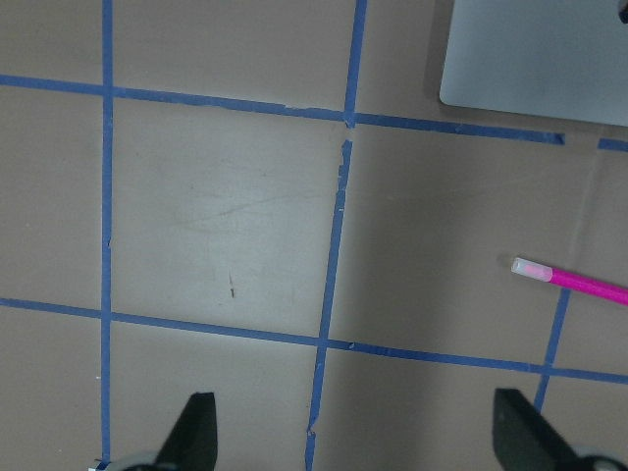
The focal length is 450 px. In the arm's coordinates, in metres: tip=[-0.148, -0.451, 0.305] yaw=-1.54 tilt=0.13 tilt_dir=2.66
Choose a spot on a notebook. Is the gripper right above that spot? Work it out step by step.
Notebook: at (540, 48)
Going straight down, the gripper lands at: (348, 226)
Offset right in the image: about 0.170 m
Offset up in the image: about 0.166 m
Image right, in the arm's axes = (cos(yaw), sin(yaw)) = (cos(-1.54), sin(-1.54)) = (0.031, -1.000)
Image up, in the arm's axes = (-sin(yaw), cos(yaw)) = (1.000, 0.031)
Move = offset right * image right + offset up * image up = 0.170 * (0.031, -1.000) + 0.166 * (1.000, 0.031) = (0.171, -0.165) m
Target = tip + move = (-0.148, -0.451) + (0.171, -0.165) = (0.023, -0.616) m
Length of the move = sqrt(0.171^2 + (-0.165)^2) = 0.238 m
Lined up (within 0.02 m)? 0.238 >= 0.02, so no
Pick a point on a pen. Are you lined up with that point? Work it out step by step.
Pen: at (568, 280)
Going straight down, the gripper lands at: (348, 226)
Offset right in the image: about 0.218 m
Offset up in the image: about -0.051 m
Image right, in the arm's axes = (cos(yaw), sin(yaw)) = (cos(-1.54), sin(-1.54)) = (0.031, -1.000)
Image up, in the arm's axes = (-sin(yaw), cos(yaw)) = (1.000, 0.031)
Move = offset right * image right + offset up * image up = 0.218 * (0.031, -1.000) + (-0.051) * (1.000, 0.031) = (-0.044, -0.220) m
Target = tip + move = (-0.148, -0.451) + (-0.044, -0.220) = (-0.192, -0.671) m
Length of the move = sqrt((-0.044)^2 + (-0.220)^2) = 0.224 m
Lined up (within 0.02 m)? 0.224 >= 0.02, so no
